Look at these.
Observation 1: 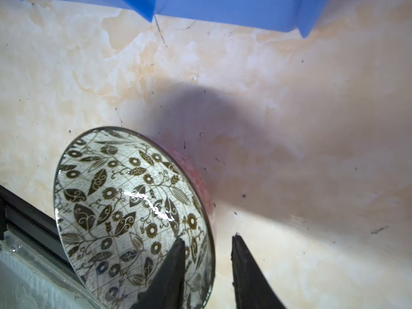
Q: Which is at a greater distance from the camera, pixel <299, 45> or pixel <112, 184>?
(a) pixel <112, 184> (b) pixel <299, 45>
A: (a)
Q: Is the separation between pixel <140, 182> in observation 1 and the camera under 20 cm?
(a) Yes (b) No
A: (a)
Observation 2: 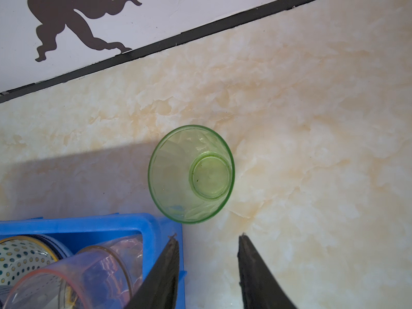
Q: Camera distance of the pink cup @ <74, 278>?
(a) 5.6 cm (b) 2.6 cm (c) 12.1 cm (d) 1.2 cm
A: (c)
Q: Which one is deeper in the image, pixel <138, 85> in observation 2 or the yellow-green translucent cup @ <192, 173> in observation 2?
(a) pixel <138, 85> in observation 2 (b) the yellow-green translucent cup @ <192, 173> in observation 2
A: (a)
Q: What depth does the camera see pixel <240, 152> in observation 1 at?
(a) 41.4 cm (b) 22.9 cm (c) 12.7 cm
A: (c)
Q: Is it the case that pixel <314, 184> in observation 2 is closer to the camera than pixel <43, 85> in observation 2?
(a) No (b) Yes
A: (b)
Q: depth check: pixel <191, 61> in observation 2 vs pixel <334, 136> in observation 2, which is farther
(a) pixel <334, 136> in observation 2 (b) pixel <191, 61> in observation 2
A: (b)
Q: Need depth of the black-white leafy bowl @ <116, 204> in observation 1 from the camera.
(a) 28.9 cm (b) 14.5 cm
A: (b)
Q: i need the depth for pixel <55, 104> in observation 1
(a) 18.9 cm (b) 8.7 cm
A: (a)
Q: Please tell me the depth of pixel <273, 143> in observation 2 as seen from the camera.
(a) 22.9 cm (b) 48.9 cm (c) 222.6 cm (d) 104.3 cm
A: (a)
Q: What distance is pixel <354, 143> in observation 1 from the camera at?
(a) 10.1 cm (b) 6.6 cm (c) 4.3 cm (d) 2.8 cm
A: (a)
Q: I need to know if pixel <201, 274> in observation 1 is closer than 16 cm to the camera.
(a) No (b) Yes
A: (b)
